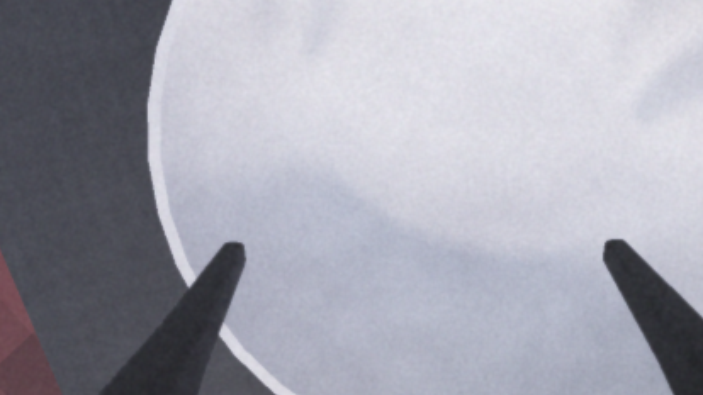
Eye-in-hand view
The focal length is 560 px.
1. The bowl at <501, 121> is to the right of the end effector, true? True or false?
true
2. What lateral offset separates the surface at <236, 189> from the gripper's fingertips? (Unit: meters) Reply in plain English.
Roughly 0.047 meters to the left for the surface at <236, 189>.
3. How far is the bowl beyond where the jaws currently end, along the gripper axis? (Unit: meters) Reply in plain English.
Roughly 0.031 meters.
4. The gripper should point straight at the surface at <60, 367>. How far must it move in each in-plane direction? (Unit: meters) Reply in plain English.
Shift it 0.117 meters to the left and 0.070 meters down.
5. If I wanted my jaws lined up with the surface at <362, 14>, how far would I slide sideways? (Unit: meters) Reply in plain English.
Roughly 0.015 meters to the left for the surface at <362, 14>.
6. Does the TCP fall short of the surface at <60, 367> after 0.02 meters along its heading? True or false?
true
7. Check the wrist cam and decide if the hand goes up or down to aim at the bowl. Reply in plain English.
Looks like up.
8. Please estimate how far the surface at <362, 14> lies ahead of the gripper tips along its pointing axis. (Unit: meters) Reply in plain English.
About 0.041 meters, forward only.
